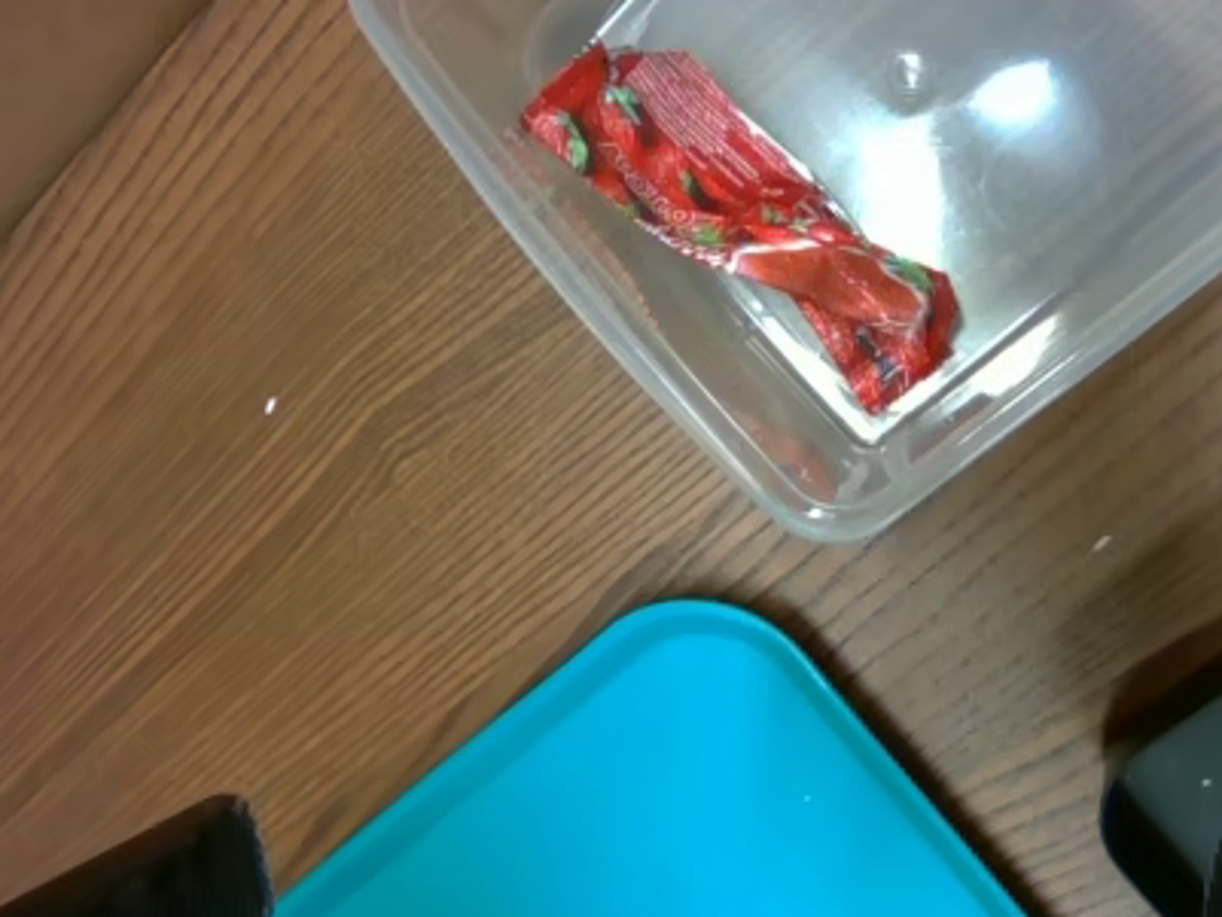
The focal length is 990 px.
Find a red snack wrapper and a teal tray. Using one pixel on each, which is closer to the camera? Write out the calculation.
Red snack wrapper: pixel (635, 117), depth ~ 27.3 cm
Teal tray: pixel (668, 869), depth ~ 35.4 cm
Depths: 27.3 < 35.4
Answer: red snack wrapper
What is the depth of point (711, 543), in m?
0.34
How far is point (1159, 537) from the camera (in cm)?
30.3
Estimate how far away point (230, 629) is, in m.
0.39
